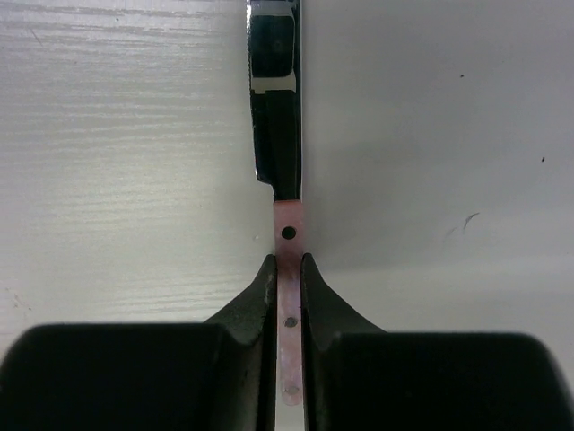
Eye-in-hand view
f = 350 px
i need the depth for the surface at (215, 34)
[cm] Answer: 11.4 centimeters
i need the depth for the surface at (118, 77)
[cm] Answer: 11.6 centimeters
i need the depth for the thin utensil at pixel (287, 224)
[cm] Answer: 14.0 centimeters
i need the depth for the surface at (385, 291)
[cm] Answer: 16.8 centimeters
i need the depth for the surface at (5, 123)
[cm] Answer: 11.9 centimeters
